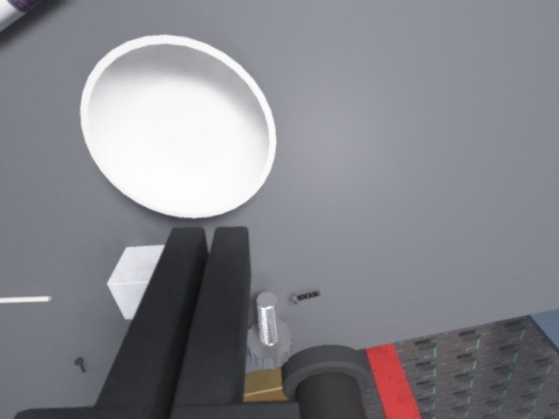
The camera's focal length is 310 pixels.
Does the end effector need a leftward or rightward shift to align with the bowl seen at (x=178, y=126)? left
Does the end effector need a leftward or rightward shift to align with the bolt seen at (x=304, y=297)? right
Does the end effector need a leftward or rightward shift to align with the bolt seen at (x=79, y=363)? left
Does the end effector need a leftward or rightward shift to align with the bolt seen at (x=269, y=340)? right
